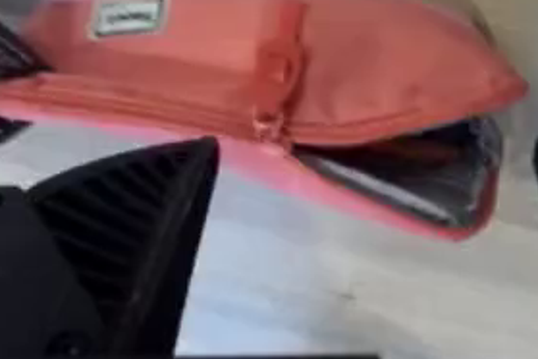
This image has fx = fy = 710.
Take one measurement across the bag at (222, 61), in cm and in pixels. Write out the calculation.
True size ≈ 21.9 cm
Edge pixels: (36, 10), (499, 138)
Size in pixels = √((499 - 36)² + (138 - 10)²) = 480 px
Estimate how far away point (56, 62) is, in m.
0.306
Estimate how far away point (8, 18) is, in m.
0.370
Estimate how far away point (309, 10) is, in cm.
29.3
